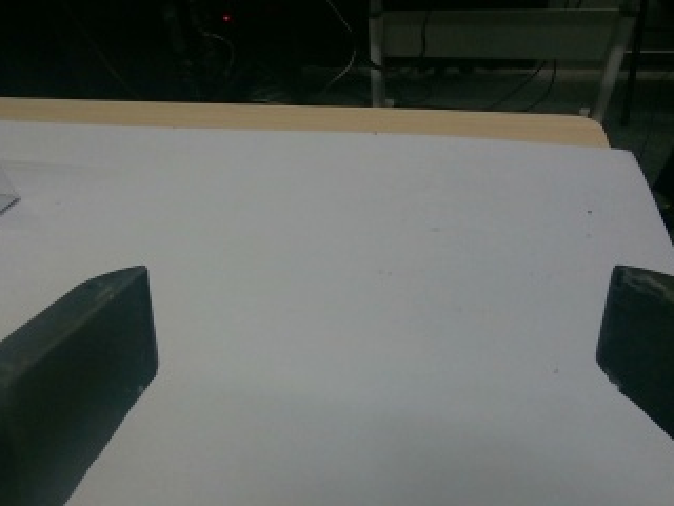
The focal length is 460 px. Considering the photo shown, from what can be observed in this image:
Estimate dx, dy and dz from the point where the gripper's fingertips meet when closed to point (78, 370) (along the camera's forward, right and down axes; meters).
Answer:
(-0.047, -0.045, 0.011)

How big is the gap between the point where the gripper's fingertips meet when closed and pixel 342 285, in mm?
160

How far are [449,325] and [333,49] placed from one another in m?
1.766

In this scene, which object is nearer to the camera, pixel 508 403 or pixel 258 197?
pixel 508 403

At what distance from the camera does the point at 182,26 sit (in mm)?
1601

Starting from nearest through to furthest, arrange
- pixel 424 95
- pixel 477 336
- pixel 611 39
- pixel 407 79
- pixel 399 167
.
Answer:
pixel 477 336
pixel 399 167
pixel 611 39
pixel 424 95
pixel 407 79

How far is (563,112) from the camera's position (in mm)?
1624

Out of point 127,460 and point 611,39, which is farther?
point 611,39

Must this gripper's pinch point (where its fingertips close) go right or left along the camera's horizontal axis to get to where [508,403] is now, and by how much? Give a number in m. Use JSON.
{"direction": "right", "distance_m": 0.071}

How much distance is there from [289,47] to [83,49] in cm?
66.7

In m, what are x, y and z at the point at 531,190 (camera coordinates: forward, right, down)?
(0.323, 0.137, -0.044)

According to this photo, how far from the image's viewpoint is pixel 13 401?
2.14 inches

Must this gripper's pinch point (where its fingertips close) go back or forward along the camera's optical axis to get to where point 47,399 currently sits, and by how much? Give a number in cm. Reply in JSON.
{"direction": "back", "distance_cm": 5.3}

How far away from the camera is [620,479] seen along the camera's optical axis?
18.2cm

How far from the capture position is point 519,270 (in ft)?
0.882

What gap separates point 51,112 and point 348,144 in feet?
1.317

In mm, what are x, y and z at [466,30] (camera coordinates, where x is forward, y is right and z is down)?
(1441, 408, -701)

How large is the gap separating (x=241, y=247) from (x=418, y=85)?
177.4 centimetres

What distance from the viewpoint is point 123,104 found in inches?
21.59

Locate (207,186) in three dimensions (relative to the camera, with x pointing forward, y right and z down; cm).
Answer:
(36.1, -10.2, -5.2)

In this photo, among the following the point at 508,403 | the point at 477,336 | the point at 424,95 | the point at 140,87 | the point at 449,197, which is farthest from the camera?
the point at 424,95

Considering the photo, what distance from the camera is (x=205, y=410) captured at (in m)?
0.219

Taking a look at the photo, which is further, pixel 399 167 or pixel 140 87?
pixel 140 87

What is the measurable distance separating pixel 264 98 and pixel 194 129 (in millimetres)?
1606

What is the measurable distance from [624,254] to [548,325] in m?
0.079

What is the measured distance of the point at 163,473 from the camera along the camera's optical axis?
19.8 cm

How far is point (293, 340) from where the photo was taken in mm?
244
